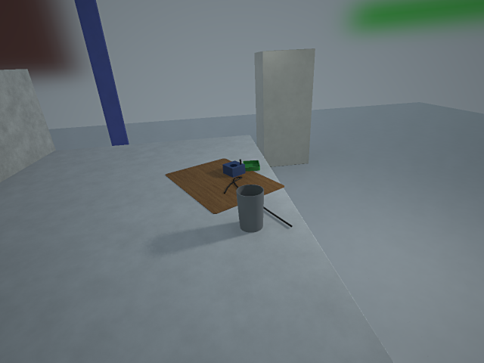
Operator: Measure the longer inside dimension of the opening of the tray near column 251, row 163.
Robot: about 7.3 cm
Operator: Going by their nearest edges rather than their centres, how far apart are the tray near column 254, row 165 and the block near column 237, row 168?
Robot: about 0.9 cm
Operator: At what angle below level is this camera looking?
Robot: about 24 degrees
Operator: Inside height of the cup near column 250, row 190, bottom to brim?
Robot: about 10.3 cm
